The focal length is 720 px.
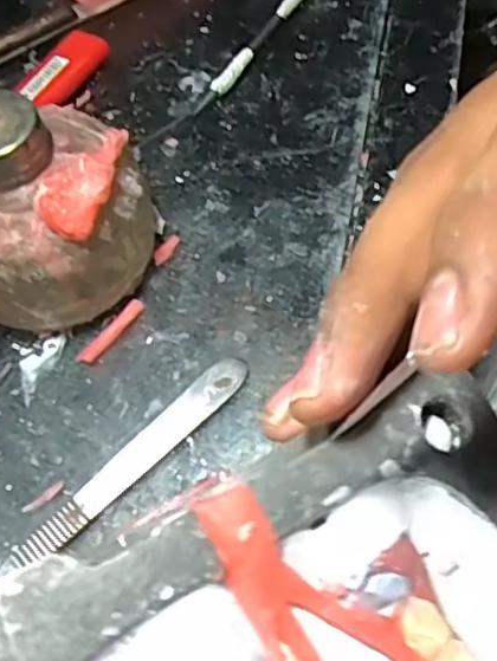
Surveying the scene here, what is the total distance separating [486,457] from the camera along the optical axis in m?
0.149

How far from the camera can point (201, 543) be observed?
4.85 inches

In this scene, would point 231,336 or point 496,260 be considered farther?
point 231,336

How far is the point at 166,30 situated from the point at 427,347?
27.9 centimetres

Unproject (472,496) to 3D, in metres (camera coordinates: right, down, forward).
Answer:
(0.045, 0.033, 0.144)

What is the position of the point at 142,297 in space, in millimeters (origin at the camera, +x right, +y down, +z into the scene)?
(-39, -12, 268)

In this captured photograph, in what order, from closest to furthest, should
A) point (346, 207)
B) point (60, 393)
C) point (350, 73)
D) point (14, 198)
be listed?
point (14, 198) → point (60, 393) → point (346, 207) → point (350, 73)

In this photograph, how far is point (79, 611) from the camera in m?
0.113

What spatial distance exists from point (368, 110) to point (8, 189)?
0.515ft

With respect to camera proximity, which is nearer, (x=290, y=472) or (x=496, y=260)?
(x=496, y=260)

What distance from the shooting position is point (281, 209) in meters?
0.281

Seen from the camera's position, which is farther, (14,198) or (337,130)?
(337,130)

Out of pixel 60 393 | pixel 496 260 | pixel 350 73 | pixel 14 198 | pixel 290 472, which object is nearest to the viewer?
pixel 496 260

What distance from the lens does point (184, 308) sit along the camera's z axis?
10.39 inches

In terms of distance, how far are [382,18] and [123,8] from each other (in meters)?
0.126

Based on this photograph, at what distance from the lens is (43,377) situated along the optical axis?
0.838ft

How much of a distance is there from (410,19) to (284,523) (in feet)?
0.904

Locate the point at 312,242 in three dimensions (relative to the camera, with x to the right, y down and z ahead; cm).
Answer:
(2.5, -3.3, 27.1)

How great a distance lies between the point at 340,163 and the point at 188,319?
0.091m

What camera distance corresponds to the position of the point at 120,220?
24.0 centimetres

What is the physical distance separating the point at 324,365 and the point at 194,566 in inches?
1.64

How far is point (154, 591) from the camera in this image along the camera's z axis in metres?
0.118

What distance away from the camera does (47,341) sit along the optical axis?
0.261 metres
